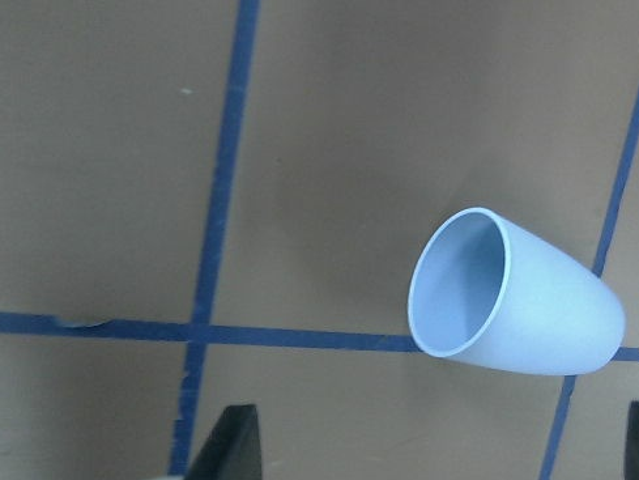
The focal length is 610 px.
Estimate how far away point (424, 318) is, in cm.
31.9
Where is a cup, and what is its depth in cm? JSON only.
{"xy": [501, 301], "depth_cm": 26.6}
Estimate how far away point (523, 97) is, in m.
0.344
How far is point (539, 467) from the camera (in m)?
0.399
